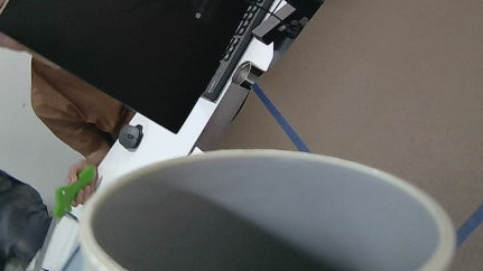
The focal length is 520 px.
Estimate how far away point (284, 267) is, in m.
0.160
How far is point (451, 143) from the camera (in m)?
0.433
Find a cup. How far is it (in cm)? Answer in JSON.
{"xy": [229, 258], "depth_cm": 15.7}
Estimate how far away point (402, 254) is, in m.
0.135
